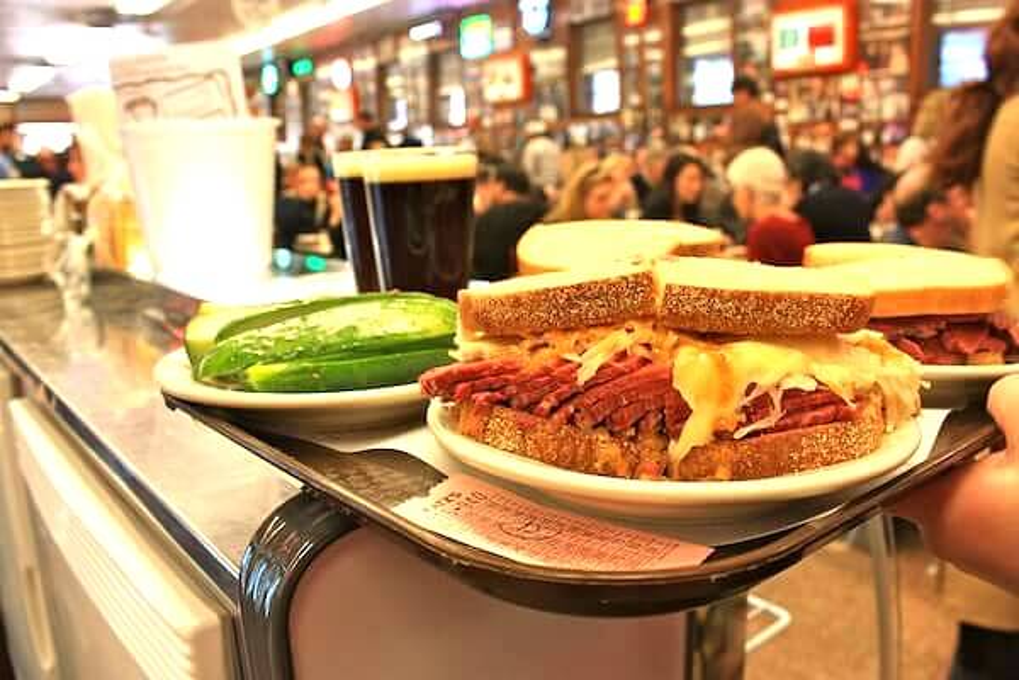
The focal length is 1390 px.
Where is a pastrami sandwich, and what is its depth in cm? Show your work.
Pixel: (675, 371)
Endpoints: (423, 374), (916, 374)
Size in the image = 916 - 423 = 493 px
Physical size ≈ 21.4 cm
Distance = focal length * physical size / size in the image = 1390 * 21.4 / 493 = 60.3 cm
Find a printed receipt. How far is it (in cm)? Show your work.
Pixel: (542, 532)
Endpoints: (399, 505), (698, 563)
Size in the image = sqrt((698 - 399)^2 + (563 - 505)^2) = 305 px
Physical size ≈ 11.9 cm
Distance = focal length * physical size / size in the image = 1390 * 11.9 / 305 = 54.2 cm
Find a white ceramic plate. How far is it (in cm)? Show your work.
Pixel: (673, 490)
Endpoints: (439, 442), (907, 459)
Size in the image = sqrt((907 - 439)^2 + (459 - 442)^2) = 468 px
Physical size ≈ 18.5 cm
Distance = focal length * physical size / size in the image = 1390 * 18.5 / 468 = 54.9 cm
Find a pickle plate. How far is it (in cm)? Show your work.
Pixel: (292, 403)
Endpoints: (157, 383), (422, 413)
Size in the image = sqrt((422 - 157)^2 + (413 - 383)^2) = 267 px
Physical size ≈ 12.7 cm
Distance = focal length * physical size / size in the image = 1390 * 12.7 / 267 = 66.1 cm
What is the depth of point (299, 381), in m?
0.660
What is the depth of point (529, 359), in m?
0.626
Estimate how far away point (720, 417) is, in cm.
57.2
